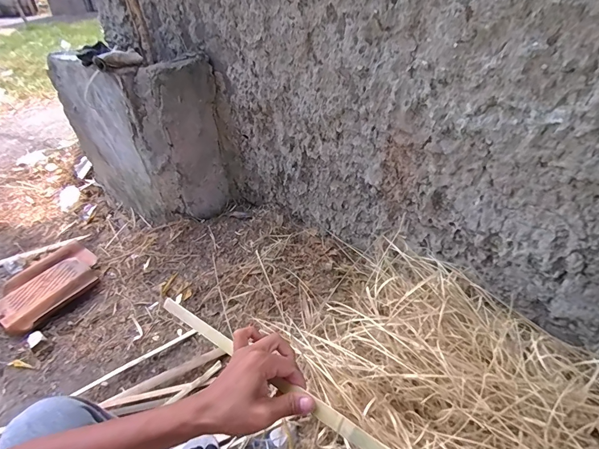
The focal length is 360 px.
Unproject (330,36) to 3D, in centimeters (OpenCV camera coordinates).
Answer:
(7.0, -45.0, 85.8)

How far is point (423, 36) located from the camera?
74.7cm

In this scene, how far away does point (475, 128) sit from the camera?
76.4 centimetres

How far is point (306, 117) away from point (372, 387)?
0.705 meters

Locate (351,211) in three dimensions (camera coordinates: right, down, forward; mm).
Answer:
(155, -41, 1101)

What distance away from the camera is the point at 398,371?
72.7 centimetres

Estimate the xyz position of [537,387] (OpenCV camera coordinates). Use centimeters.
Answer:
(44.1, 30.6, 70.0)

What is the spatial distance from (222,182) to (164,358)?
25.95 inches

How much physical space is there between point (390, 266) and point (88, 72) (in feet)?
3.666

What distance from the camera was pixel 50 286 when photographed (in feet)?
3.768

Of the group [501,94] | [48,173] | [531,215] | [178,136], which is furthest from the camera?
[48,173]

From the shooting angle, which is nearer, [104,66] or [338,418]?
[338,418]

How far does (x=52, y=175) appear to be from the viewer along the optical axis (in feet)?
5.618

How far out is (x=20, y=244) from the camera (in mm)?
1400

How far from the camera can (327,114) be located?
96.6 cm

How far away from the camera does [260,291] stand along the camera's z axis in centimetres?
106.6

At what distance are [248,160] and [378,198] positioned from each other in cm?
49.4

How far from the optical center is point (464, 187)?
0.855 metres

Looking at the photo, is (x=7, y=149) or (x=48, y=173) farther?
(x=7, y=149)

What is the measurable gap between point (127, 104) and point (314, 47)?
1.958 feet

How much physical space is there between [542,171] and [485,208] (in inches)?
5.44

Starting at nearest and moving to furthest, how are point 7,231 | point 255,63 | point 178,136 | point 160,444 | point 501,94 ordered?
point 160,444
point 501,94
point 255,63
point 178,136
point 7,231

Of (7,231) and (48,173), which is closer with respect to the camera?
(7,231)
